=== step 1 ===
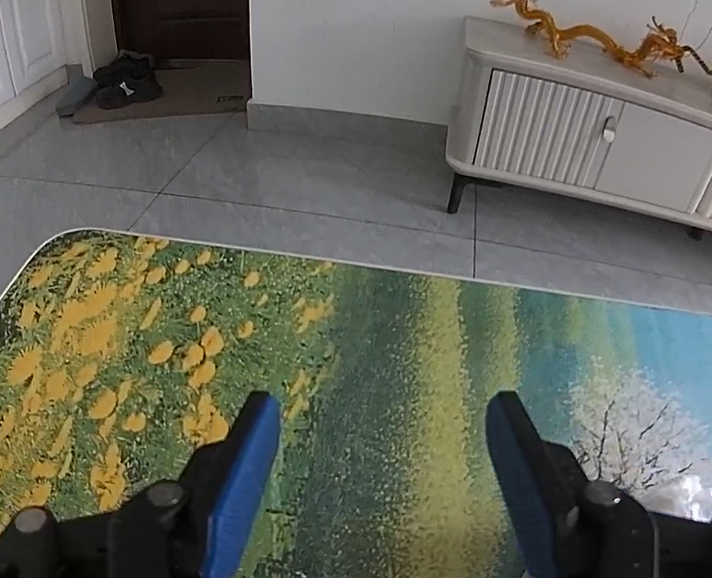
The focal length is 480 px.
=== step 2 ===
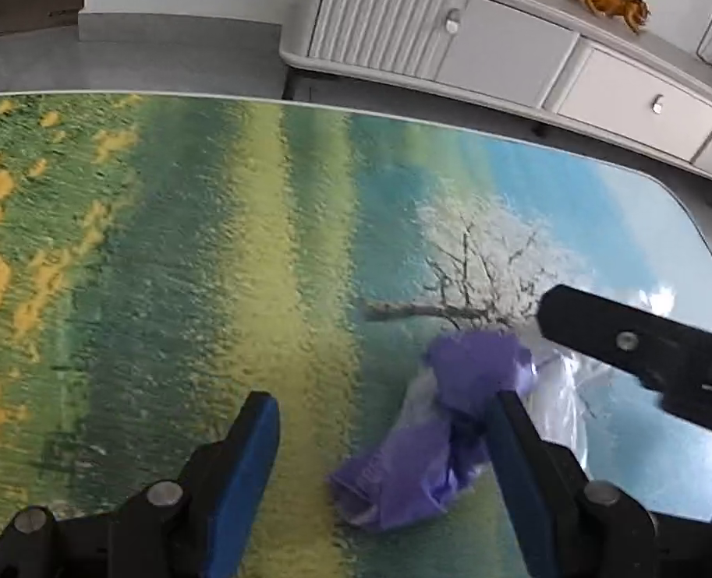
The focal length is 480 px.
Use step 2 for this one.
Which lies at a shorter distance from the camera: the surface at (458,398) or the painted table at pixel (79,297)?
The surface at (458,398)
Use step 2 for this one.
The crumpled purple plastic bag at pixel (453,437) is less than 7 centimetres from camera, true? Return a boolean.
False
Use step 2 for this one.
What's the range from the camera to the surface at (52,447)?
About 11 centimetres
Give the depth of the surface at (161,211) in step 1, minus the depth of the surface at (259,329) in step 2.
93 centimetres
